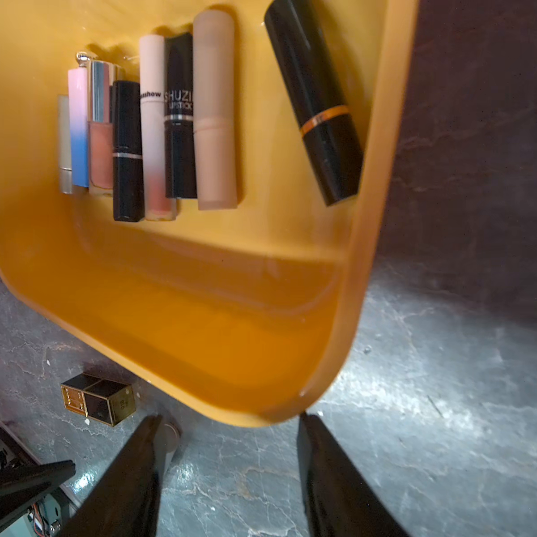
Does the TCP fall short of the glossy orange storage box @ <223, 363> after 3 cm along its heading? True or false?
True
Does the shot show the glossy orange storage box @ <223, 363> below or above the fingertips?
Above
